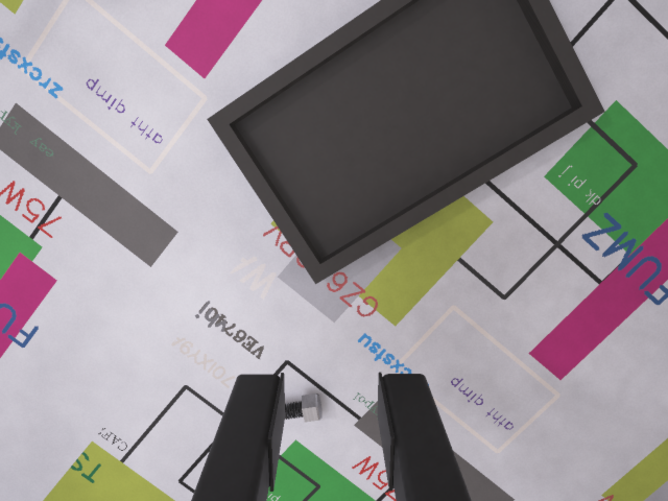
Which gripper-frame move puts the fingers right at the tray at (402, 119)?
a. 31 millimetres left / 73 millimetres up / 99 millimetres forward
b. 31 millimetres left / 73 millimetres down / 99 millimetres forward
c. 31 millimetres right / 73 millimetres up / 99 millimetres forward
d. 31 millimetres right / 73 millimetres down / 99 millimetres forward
c
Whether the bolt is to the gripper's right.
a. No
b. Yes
a
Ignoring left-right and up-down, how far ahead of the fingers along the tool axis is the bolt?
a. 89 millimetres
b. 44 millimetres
a
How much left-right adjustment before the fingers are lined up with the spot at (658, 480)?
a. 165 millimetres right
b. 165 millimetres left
a
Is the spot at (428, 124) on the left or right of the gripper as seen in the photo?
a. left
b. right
b
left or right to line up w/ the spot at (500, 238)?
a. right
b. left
a
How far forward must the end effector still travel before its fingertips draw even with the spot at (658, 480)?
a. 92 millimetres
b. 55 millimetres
a
